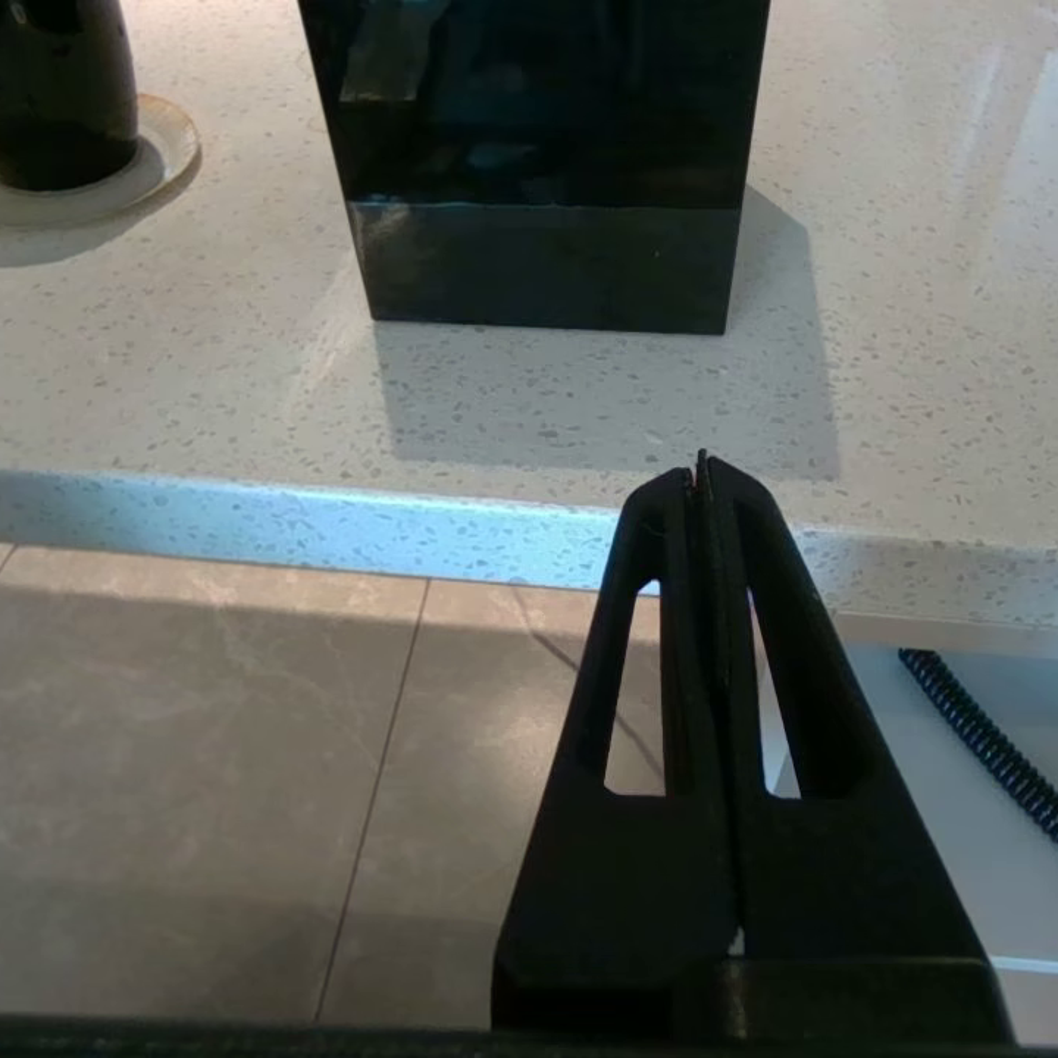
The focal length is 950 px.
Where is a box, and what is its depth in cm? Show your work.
Location: (542, 147)
Edge pixels: (335, 167), (747, 167)
Apparent span = 747 − 335 = 412 px
Physical span ≈ 12.4 cm
Distance from the camera = focal length × physical span ÷ apparent span = 950 × 12.4 ÷ 412 = 28.6 cm
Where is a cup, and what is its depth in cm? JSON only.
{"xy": [27, 83], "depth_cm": 36.1}
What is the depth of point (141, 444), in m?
0.31
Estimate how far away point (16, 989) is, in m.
1.01
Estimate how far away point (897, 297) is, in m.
0.37
